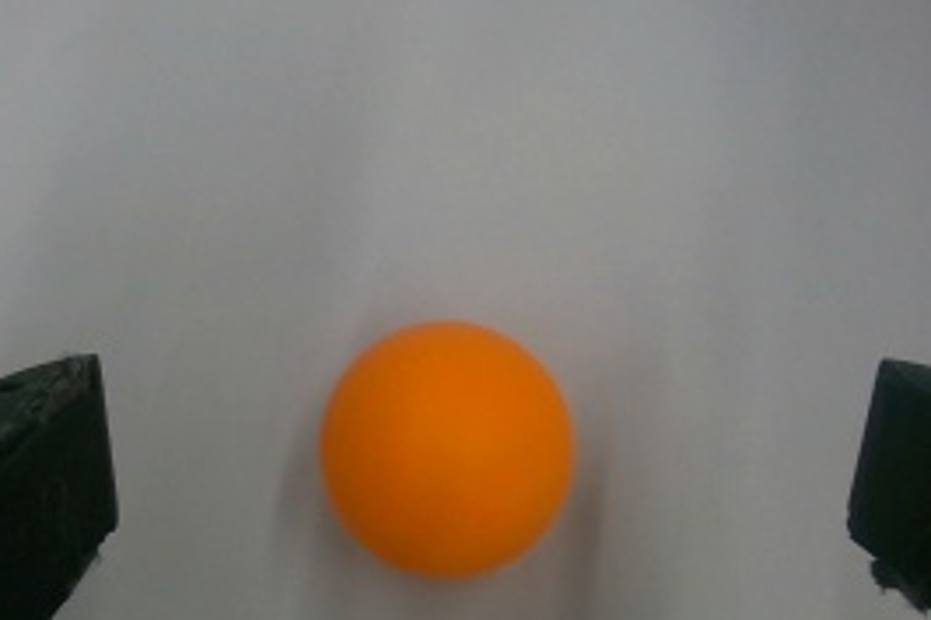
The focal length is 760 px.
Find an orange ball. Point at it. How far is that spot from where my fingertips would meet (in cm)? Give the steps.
Where the fingertips would meet: pixel (477, 383), depth ~ 11.4 cm
Orange ball: pixel (446, 429), depth ~ 10.6 cm
Forward = object depth - fingertip depth = 10.6 - 11.4 = -0.8 cm
Right of the fingertips ~ -0.5 cm
Down from the fingertips ~ 0.6 cm
Total distance = sqrt(forward**2 + right**2 + down**2) = sqrt((-0.8)**2 + (-0.5)**2 + 0.6**2) = 1.1 cm
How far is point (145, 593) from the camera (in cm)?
14.4
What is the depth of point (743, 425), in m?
0.140
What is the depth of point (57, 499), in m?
0.075
